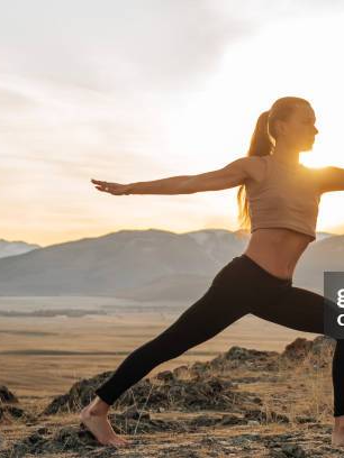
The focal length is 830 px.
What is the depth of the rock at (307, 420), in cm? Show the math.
Opposite edges: (293, 421), (317, 421)
Real span: about 19.3 cm
Apparent span = 317 - 293 = 24 px
Distance from the camera = focal length * real span / apparent span = 830 * 19.3 / 24 = 667.5 cm
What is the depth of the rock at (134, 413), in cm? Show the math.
Opposite edges: (122, 413), (149, 415)
Real span: about 21.7 cm
Apparent span = sqrt((149 - 122)^2 + (415 - 413)^2) = 27 px
Distance from the camera = focal length * real span / apparent span = 830 * 21.7 / 27 = 667.1 cm
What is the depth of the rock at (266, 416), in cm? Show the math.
Opposite edges: (243, 414), (289, 419)
Real span: about 38.0 cm
Apparent span = sqrt((289 - 243)^2 + (419 - 414)^2) = 46 px
Distance from the camera = focal length * real span / apparent span = 830 * 38.0 / 46 = 685.7 cm
